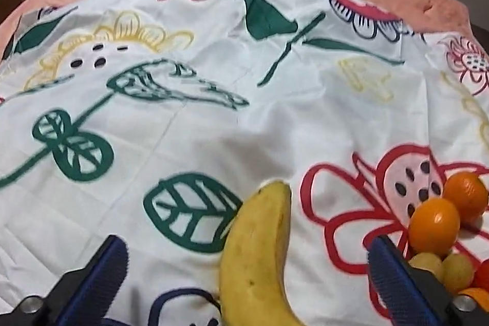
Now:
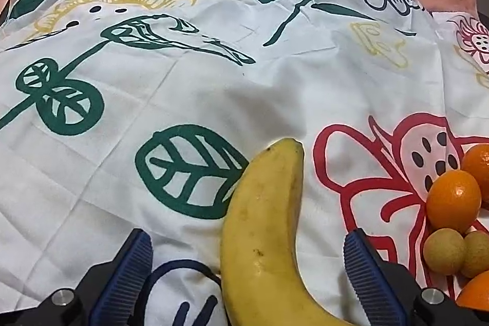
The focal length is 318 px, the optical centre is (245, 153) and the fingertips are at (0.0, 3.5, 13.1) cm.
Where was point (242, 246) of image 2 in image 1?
[237, 277]
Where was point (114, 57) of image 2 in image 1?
[120, 109]
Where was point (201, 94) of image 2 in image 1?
[199, 143]
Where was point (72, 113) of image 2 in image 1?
[86, 163]
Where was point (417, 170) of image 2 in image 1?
[400, 199]
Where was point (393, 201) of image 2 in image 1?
[375, 230]
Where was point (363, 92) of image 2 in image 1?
[348, 130]
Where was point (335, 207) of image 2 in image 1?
[319, 239]
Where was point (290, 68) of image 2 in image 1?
[280, 112]
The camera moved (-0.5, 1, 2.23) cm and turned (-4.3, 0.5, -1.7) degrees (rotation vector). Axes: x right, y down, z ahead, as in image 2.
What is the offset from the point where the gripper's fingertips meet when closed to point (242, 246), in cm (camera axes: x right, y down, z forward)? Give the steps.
Match in image 1: (237, 277)
Lens distortion: small
Corrected for the turn = (237, 277) rotated by (4.3, -0.5, 1.7) degrees = (231, 250)
Parallax in x = 231 - 242 = -11 px
Pixels from centre = 231 - 245 = -14 px
Depth = (focal length × move right - pixels from centre × move ahead) / parallax = (318 × (-0.5) - (-14) × 2.23) / (-11) = (-159 - (-31.22)) / (-11) = -127.78 / (-11) = 11.6 cm
Right of the camera = (x - centre x) × depth / focal length = (242 - 245) × 11.6 / 318 = -0.1 cm
Down from the camera = (y - centre y) × depth / focal length = (246 - 153) × 11.6 / 318 = 3.4 cm
From the fingertips = (right, down, depth) - fingertips = (-0.1, 3.4, 11.6) - (0.0, 3.5, 13.1) = (-0.1, -0.1, -1.5) cm
Would closing now pinch that exact spot? yes
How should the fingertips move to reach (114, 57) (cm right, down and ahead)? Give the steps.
Match in image 1: (120, 109)
Lens distortion: too large to triangulate
Depth ≈ 16.0 cm
Right of the camera ≈ -7.3 cm
Down from the camera ≈ -5.4 cm
From the fingertips = (right, down, depth) - fingertips = (-7.3, -5.4, 16.0) - (0.0, 3.5, 13.1) = (-7.3, -8.9, 2.9) cm
Would closing now pinch that exact spot? no
